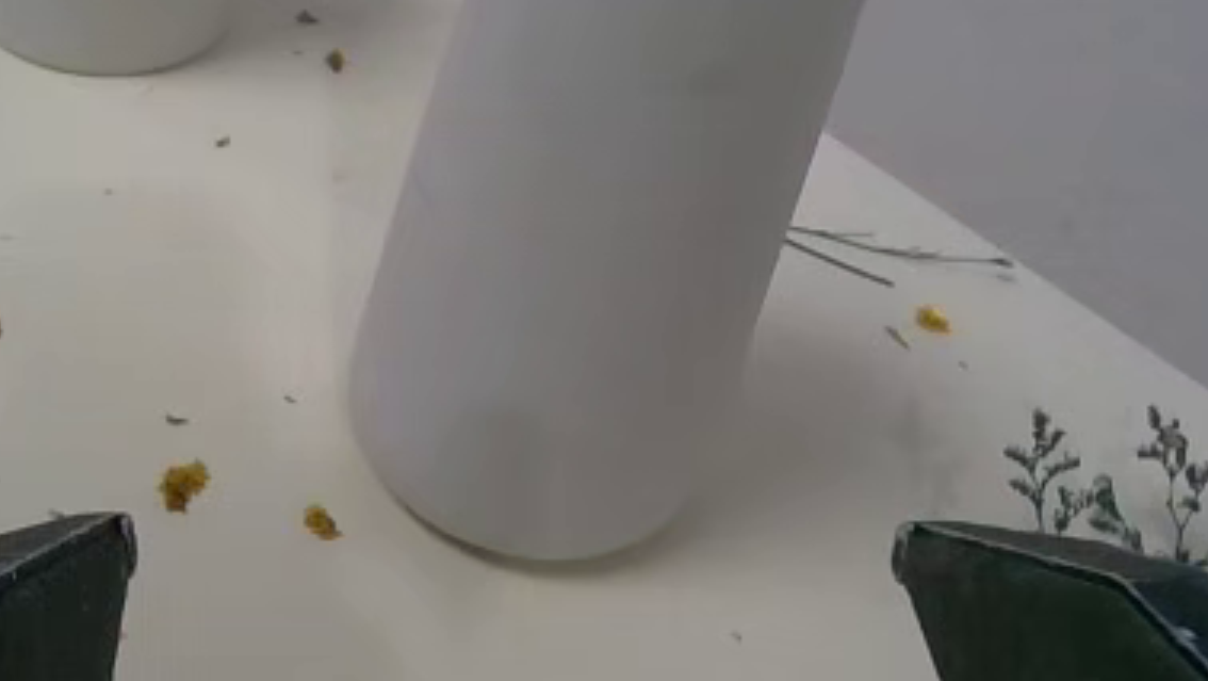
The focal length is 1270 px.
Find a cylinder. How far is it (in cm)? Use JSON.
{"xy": [627, 180], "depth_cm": 19.5}
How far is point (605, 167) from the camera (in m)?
0.195
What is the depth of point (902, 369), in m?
0.319
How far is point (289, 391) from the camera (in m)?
0.280
